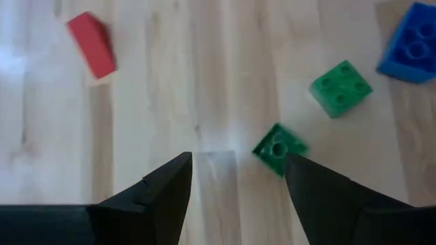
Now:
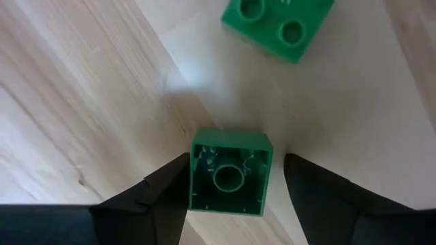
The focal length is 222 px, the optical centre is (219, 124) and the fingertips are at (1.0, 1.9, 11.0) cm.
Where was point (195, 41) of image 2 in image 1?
[293, 89]
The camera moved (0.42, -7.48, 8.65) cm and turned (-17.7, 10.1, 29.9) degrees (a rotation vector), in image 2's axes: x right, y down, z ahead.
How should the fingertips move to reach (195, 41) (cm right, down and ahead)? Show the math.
Match in image 1: (293, 89)
Lens distortion: small
Corrected for the turn = (293, 89) rotated by (17.7, -10.1, -29.9) degrees = (211, -8)
Shift in y = -8 - 41 = -49 px
Pixels from centre = -8 - 124 = -132 px
Depth = (focal length * move down - pixels from centre * move ahead) / shift = (222 * (-7.48) - (-132) * 8.65) / (-49) = (-1660.56 - (-1141.8)) / (-49) = -518.76 / (-49) = 10.6 cm
Right of the camera = (x - centre x) * depth / focal length = (195 - 219) * 10.6 / 222 = -1.1 cm
Down from the camera = (y - centre y) * depth / focal length = (41 - 124) * 10.6 / 222 = -4.0 cm
Offset = (right, down, depth) - fingertips = (-1.1, -4.0, 10.6) - (1.0, 1.9, 11.0) = (-2.1, -5.9, -0.4) cm
Between the fingers? no
